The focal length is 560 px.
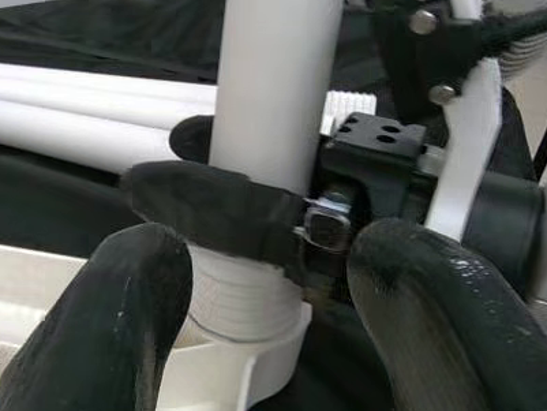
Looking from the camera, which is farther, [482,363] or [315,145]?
[315,145]

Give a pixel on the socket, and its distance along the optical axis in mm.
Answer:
[276, 362], 217 mm

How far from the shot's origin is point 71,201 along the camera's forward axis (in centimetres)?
33.3

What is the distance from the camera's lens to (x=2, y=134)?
1.161 feet

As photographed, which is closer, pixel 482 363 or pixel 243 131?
pixel 482 363

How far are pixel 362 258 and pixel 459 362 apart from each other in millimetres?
38

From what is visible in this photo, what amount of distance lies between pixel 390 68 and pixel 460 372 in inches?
4.34

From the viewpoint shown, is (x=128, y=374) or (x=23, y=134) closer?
(x=128, y=374)

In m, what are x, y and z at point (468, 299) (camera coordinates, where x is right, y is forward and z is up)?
(0.023, 0.069, -0.011)

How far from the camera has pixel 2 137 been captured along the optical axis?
13.96 inches

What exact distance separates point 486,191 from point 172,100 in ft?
0.81

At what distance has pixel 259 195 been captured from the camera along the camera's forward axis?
0.512 feet

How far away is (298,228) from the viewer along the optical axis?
0.518 feet

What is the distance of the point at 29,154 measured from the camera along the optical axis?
1.185 feet

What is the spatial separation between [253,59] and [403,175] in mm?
53

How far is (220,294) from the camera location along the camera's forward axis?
18.7 cm

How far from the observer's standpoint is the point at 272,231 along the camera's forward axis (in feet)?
0.52

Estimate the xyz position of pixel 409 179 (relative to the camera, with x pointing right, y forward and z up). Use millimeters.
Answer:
(38, 163, 7)
